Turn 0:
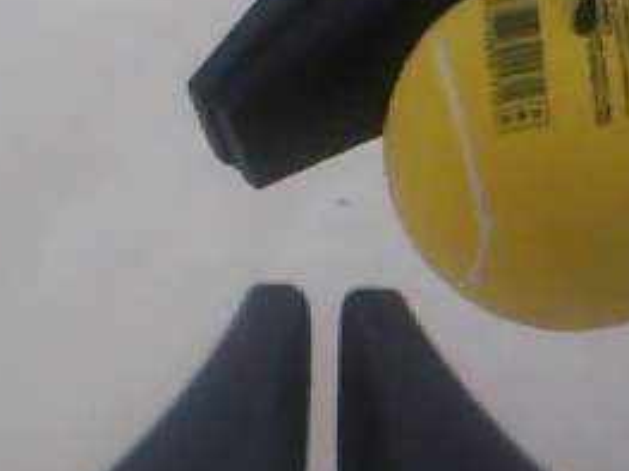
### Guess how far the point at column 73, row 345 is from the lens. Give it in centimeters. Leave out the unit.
39.2

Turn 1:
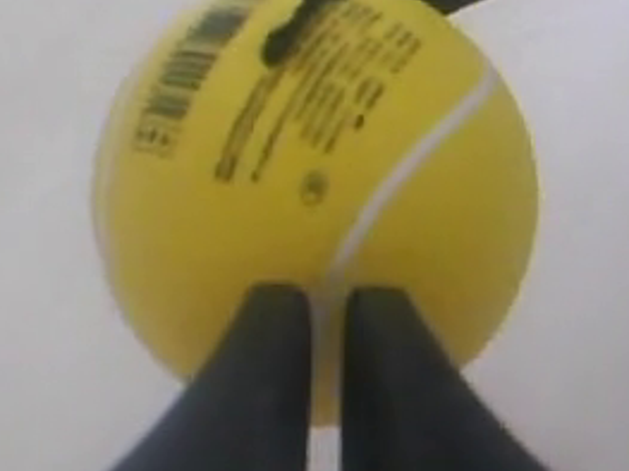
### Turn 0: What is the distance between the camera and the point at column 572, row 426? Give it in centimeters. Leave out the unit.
35.0

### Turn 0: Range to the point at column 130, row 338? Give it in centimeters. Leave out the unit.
39.2

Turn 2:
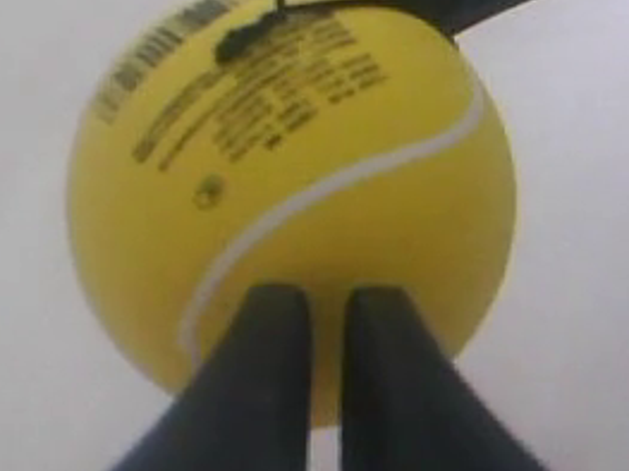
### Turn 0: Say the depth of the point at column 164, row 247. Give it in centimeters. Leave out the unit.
42.0

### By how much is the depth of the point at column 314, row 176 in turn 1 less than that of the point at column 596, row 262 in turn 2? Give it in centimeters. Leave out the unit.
22.2

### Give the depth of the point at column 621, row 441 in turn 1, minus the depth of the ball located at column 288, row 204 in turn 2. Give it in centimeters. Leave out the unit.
18.2

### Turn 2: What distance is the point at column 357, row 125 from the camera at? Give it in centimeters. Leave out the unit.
12.8

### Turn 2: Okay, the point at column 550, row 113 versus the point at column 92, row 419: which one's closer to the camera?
point at column 92, row 419

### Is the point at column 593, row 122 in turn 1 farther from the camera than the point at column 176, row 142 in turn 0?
No.

